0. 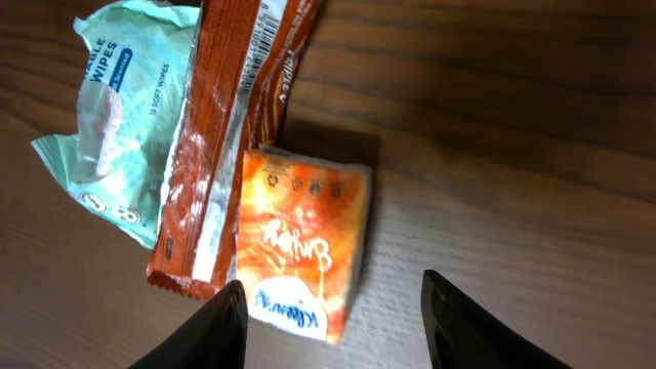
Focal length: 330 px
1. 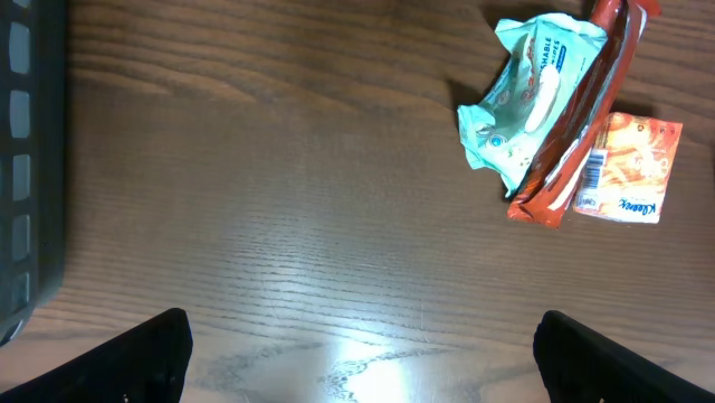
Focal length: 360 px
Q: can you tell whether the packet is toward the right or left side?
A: right
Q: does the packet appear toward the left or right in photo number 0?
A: left
